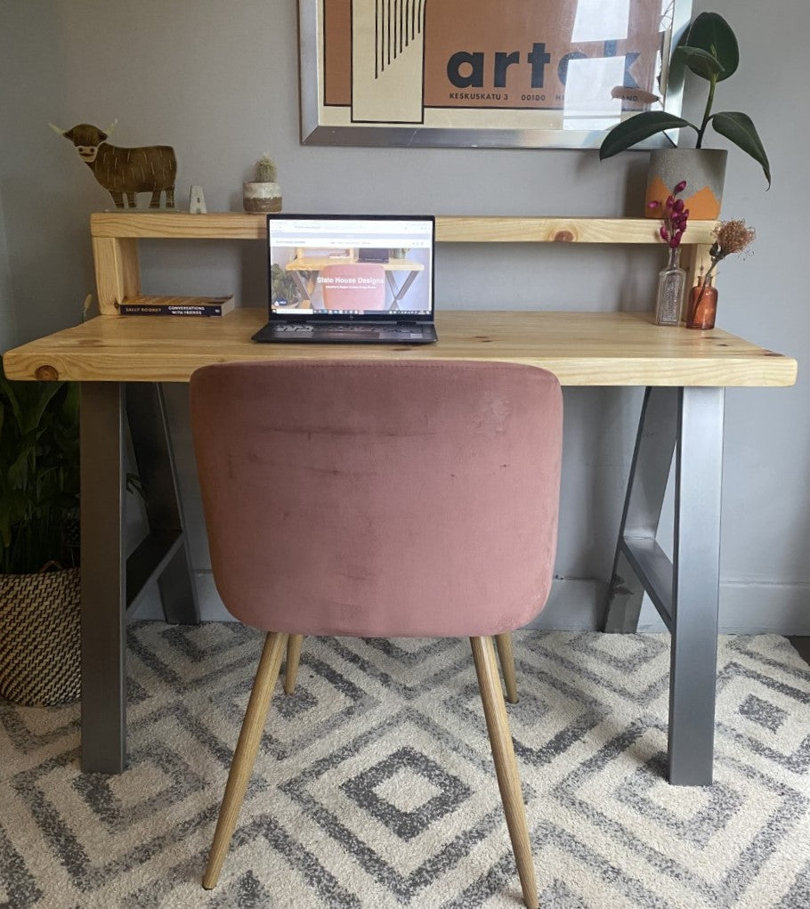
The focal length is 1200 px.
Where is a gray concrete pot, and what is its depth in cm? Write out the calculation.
Pixel: (694, 176)
Edge pixels: (647, 175), (724, 182)
Apparent span = sqrt((724 - 647)**2 + (182 - 175)**2) = 77 px
Real span ~ 15.6 cm
Distance = focal length * real span / apparent span = 1200 * 15.6 / 77 = 243.1 cm
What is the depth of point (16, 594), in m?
2.411
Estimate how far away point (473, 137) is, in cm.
254.1
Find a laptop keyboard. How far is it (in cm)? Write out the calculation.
Pixel: (349, 331)
Edge pixels: (274, 329), (422, 335)
Apparent span = sqrt((422 - 274)**2 + (335 - 329)**2) = 148 px
Real span ~ 28.6 cm
Distance = focal length * real span / apparent span = 1200 * 28.6 / 148 = 231.9 cm
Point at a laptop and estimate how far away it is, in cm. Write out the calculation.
Pixel: (349, 279)
Edge pixels: (269, 280), (433, 277)
Apparent span = sqrt((433 - 269)**2 + (280 - 277)**2) = 164 px
Real span ~ 32.7 cm
Distance = focal length * real span / apparent span = 1200 * 32.7 / 164 = 239.3 cm
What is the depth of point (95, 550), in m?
2.265
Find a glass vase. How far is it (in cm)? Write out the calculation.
Pixel: (670, 291)
Edge pixels: (667, 325), (676, 247)
Apparent span = sqrt((676 - 667)**2 + (325 - 247)**2) = 79 px
Real span ~ 16.0 cm
Distance = focal length * real span / apparent span = 1200 * 16.0 / 79 = 243.0 cm
